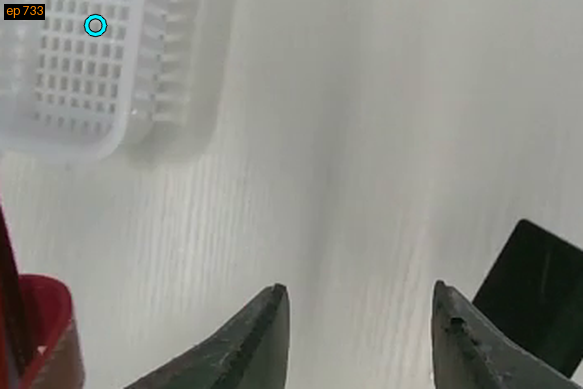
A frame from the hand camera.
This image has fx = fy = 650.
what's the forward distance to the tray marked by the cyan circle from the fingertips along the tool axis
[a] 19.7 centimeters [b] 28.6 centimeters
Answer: [a] 19.7 centimeters
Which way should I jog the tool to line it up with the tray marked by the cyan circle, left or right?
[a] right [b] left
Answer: [b] left
